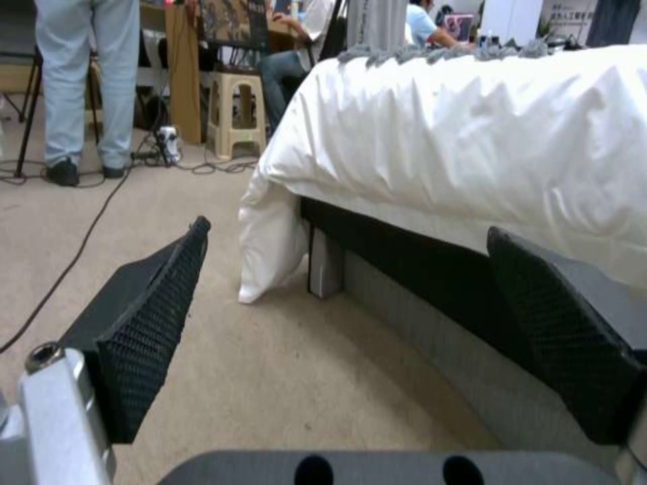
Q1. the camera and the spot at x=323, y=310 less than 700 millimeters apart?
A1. No.

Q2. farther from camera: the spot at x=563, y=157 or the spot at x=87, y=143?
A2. The spot at x=87, y=143 lies farther out.

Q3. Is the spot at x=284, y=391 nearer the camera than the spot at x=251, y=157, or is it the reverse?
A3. I'd say the spot at x=284, y=391.

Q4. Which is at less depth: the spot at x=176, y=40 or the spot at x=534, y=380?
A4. The closer one is the spot at x=534, y=380.

